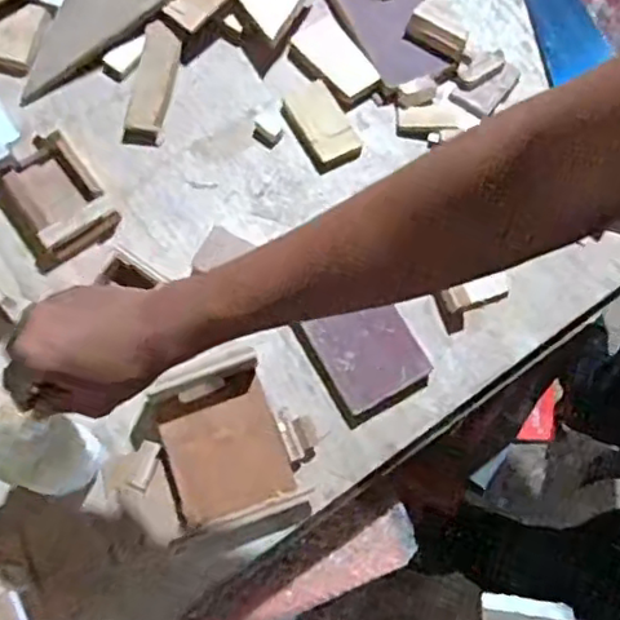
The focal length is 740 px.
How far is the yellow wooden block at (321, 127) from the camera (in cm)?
78.1
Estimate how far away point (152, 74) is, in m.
0.771
